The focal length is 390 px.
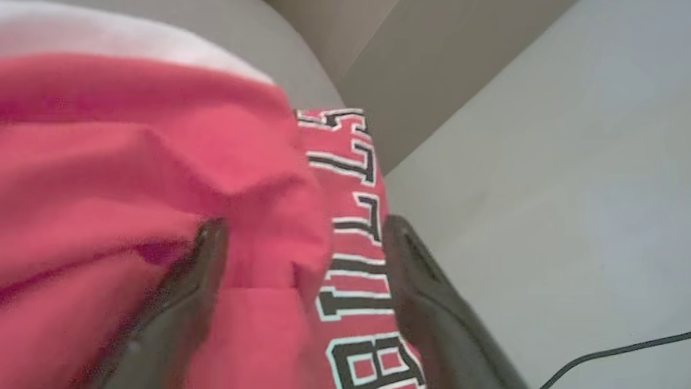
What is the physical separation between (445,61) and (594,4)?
0.554ft

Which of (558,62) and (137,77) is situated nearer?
(137,77)

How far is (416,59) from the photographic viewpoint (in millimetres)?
422

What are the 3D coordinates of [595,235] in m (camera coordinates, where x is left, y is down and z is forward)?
(-0.269, 0.044, 0.454)

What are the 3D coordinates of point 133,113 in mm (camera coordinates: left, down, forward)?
(63, -24, 111)

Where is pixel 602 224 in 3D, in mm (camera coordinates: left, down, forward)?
(-274, 32, 449)

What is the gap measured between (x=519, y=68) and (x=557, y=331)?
0.314 meters

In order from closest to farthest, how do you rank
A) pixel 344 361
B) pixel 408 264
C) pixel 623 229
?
1. pixel 408 264
2. pixel 344 361
3. pixel 623 229

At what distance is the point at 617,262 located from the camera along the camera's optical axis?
44.0cm

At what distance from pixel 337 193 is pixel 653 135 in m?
0.391

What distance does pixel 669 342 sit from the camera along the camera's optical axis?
41.0 cm

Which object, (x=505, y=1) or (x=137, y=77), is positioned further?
(x=505, y=1)

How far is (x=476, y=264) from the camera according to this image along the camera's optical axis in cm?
54.5

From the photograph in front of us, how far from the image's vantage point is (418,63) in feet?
1.412

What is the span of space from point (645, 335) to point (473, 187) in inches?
9.28

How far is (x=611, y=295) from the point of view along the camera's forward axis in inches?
17.48

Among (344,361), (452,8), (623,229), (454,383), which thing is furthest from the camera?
(623,229)

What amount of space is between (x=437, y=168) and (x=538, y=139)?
13.2 cm

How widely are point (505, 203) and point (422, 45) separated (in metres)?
0.228

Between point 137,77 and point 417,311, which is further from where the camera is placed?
point 137,77

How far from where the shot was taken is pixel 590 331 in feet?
1.501

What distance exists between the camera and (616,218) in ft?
1.449

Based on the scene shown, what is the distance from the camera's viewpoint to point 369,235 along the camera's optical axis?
191 mm
